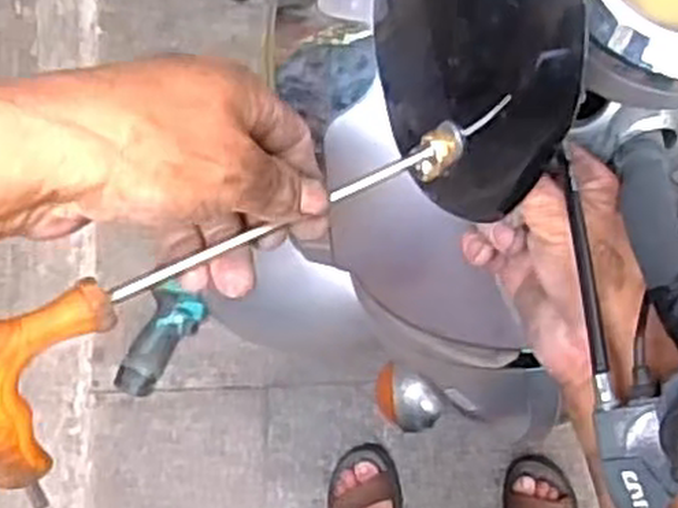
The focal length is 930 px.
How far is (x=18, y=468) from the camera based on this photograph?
35.4 cm

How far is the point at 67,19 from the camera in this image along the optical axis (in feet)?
5.145

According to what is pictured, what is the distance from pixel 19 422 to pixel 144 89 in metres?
0.126

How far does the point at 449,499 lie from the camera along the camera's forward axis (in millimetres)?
1330

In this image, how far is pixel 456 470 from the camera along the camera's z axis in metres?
1.327

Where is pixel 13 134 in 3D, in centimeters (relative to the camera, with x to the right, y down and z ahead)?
(-8.8, -3.4, 28.7)

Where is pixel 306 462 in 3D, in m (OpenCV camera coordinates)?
(-0.035, 0.303, 1.383)

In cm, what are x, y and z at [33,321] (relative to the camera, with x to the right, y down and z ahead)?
(-10.0, 2.3, 34.7)

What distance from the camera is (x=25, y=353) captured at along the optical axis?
1.128ft

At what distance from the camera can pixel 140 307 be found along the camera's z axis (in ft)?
4.848

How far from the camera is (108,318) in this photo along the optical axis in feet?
1.167

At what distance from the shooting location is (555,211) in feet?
1.298

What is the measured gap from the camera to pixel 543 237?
0.402 metres
